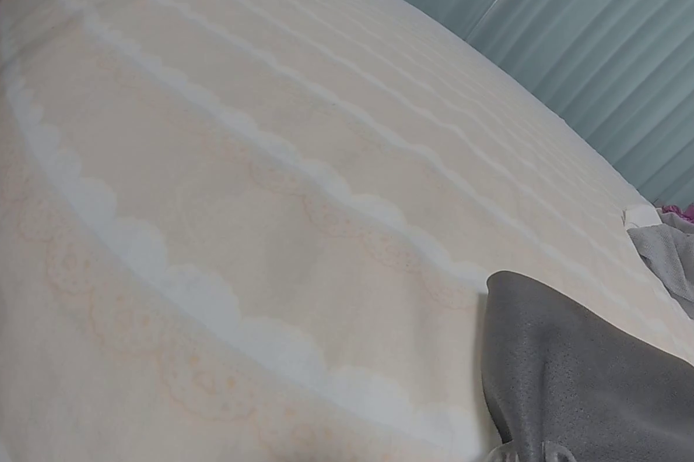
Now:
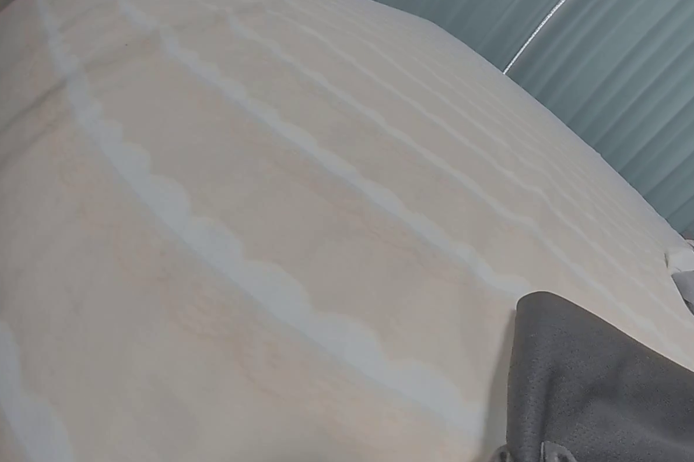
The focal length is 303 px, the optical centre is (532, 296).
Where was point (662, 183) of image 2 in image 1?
[632, 151]
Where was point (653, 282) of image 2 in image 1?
[600, 232]
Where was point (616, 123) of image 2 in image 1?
[583, 89]
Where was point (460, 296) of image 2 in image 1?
[288, 207]
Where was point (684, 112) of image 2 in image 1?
[654, 77]
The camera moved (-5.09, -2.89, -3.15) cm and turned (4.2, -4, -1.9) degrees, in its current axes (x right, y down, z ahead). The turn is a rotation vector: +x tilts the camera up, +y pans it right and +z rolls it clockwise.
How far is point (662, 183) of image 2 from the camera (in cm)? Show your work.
In image 1: (632, 151)
Lens distortion: too large to triangulate
Depth ≈ 152.3 cm
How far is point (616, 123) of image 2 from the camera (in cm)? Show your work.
In image 1: (583, 89)
Lens distortion: too large to triangulate
Depth ≈ 137.5 cm
